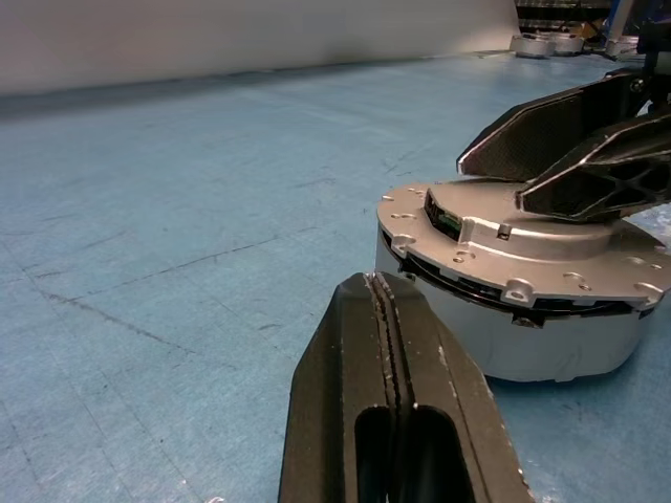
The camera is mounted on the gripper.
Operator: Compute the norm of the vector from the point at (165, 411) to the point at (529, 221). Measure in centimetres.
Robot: Somewhere around 12.2 centimetres.
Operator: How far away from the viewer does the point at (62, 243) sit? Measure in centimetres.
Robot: It's roughly 20.2 centimetres from the lens.
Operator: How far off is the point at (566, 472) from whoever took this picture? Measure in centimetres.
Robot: It's about 10.8 centimetres away.
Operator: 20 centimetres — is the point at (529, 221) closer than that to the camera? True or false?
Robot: True.
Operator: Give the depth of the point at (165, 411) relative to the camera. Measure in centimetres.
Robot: Maybe 12.0 centimetres.
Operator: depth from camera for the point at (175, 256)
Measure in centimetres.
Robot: I'd estimate 19.2 centimetres.
